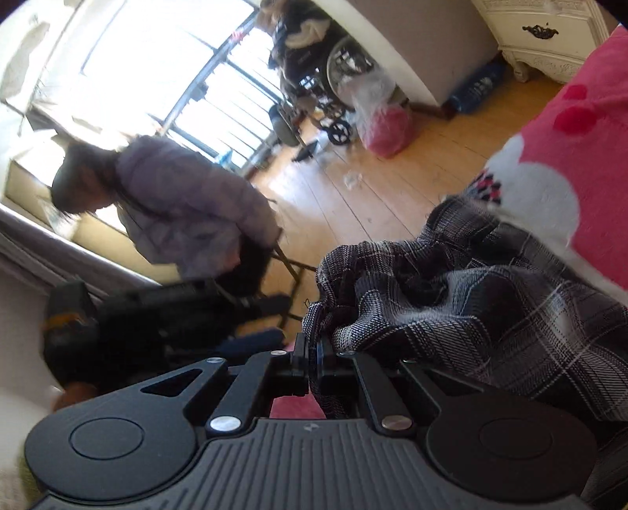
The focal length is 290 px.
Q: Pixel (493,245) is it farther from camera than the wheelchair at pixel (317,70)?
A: nope
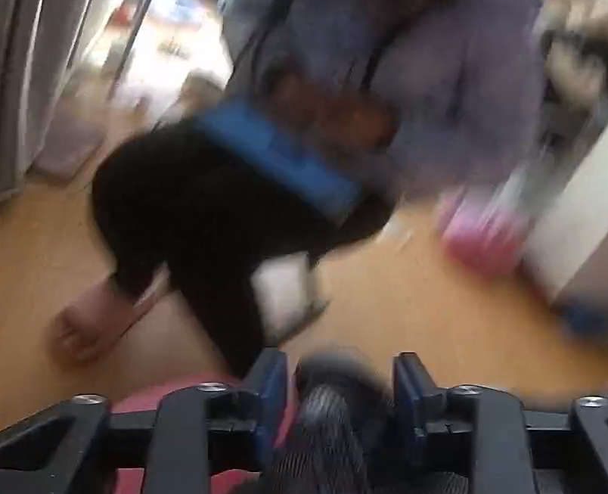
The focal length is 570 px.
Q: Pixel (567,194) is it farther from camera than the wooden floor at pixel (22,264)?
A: yep
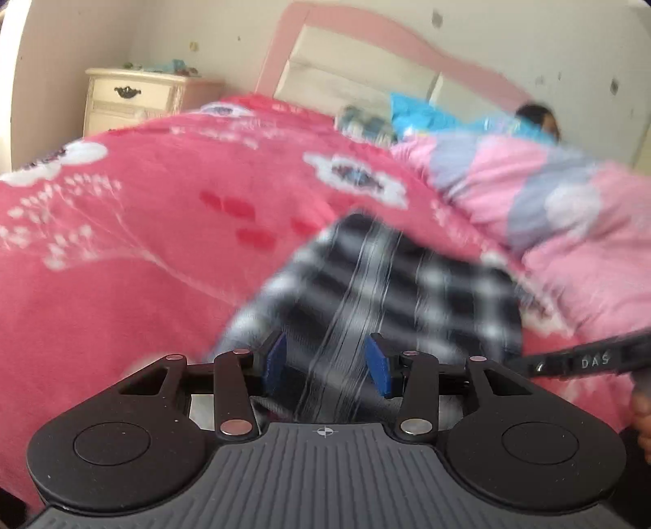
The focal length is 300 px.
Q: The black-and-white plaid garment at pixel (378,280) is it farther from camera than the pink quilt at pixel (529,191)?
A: nope
